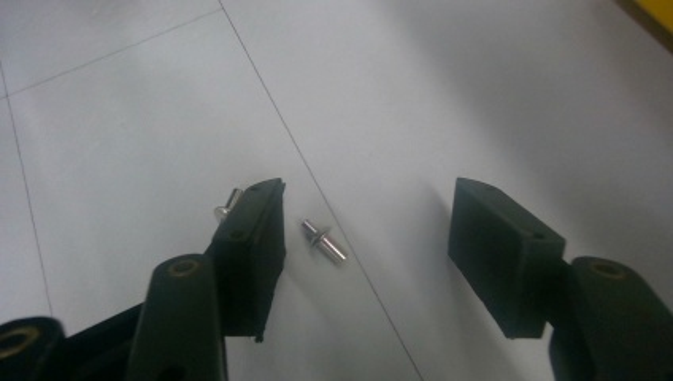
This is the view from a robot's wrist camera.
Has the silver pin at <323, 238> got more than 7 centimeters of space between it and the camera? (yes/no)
yes

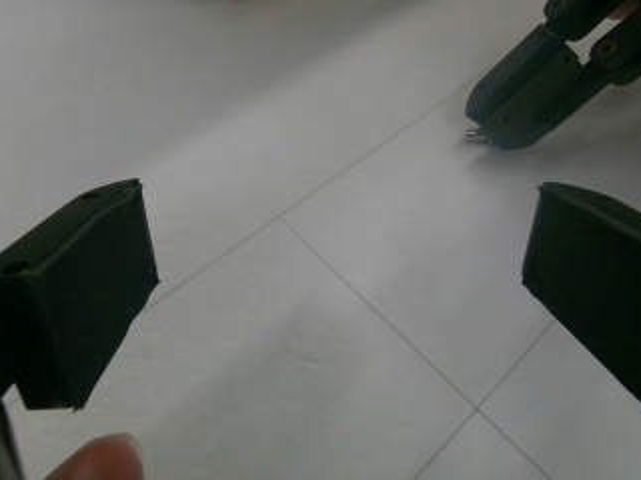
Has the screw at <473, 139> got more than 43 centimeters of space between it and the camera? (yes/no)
no

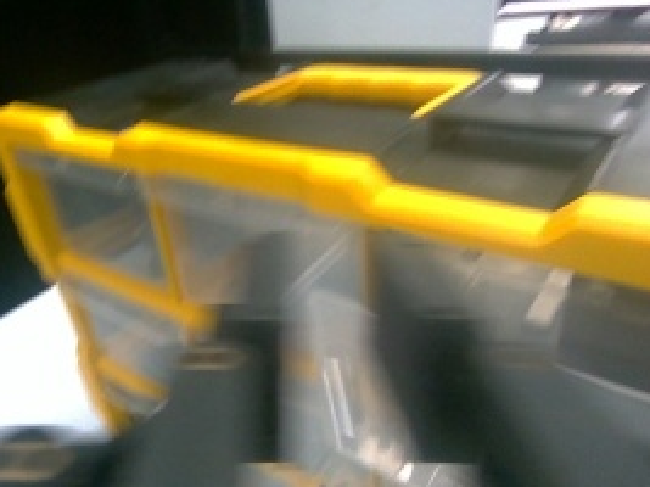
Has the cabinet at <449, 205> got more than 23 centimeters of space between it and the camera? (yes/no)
no

